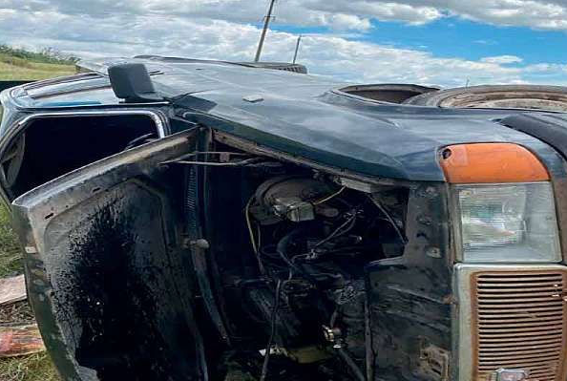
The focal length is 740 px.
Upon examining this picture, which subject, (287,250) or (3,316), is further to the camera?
(3,316)

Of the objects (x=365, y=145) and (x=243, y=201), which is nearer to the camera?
(x=365, y=145)

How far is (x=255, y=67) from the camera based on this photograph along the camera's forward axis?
525cm

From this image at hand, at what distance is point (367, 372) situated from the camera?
252 cm

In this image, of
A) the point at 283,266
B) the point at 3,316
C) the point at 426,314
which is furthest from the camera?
the point at 3,316

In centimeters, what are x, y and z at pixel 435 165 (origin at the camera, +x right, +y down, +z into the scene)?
(44, -7, 216)

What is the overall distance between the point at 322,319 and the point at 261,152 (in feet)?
2.56

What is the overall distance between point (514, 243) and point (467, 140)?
34 cm

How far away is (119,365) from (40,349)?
129 centimetres

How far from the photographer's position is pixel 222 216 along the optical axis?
3064 mm

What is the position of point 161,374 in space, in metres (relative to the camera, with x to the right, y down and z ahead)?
(-0.47, 0.72, 2.83)

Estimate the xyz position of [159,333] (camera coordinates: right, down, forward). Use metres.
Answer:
(-0.49, 0.56, 2.89)

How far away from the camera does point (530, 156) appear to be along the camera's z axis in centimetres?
220

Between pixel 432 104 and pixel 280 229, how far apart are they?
85 cm

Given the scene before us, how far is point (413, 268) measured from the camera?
2.23m

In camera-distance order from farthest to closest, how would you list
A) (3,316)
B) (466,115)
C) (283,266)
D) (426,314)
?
(3,316) → (283,266) → (466,115) → (426,314)

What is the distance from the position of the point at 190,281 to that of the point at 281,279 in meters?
0.38

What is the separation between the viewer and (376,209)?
2817mm

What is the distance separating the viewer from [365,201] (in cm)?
284

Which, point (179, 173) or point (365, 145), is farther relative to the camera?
point (179, 173)

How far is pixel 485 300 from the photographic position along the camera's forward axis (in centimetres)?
215

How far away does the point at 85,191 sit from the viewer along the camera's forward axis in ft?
7.90

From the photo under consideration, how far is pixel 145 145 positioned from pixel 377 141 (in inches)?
33.8
